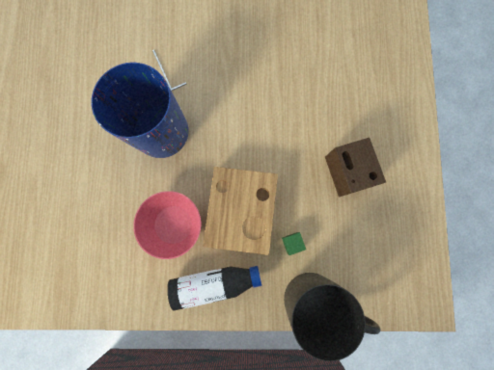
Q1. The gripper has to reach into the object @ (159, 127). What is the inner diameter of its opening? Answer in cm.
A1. 9.6 cm

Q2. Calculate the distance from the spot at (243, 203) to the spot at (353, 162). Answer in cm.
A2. 16.9 cm

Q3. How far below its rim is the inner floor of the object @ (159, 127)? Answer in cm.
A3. 12.8 cm

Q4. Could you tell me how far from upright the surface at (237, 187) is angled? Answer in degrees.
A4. 90°

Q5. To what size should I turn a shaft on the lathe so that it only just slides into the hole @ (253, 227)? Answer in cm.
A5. 3.5 cm

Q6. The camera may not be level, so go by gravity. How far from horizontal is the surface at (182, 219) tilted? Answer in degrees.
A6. 0°

